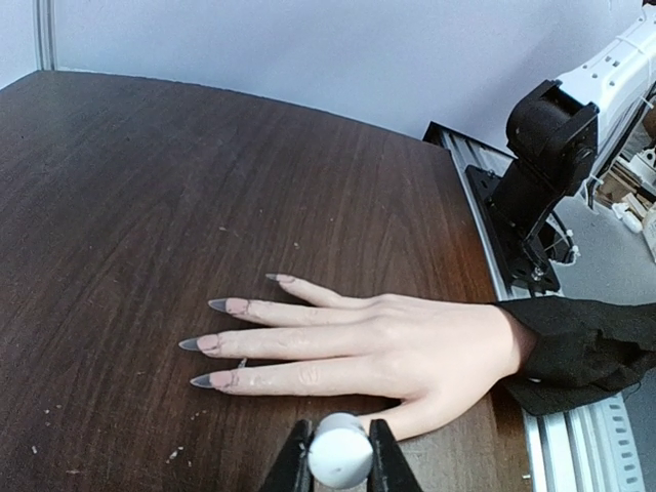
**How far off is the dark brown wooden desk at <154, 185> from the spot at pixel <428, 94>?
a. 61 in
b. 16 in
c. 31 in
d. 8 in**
b

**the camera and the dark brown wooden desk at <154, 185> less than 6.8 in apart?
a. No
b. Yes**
a

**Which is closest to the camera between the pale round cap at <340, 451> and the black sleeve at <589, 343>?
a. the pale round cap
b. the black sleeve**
a

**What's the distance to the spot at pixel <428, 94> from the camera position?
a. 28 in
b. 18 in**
b

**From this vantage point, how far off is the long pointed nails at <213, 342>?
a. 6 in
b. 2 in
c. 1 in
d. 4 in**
a

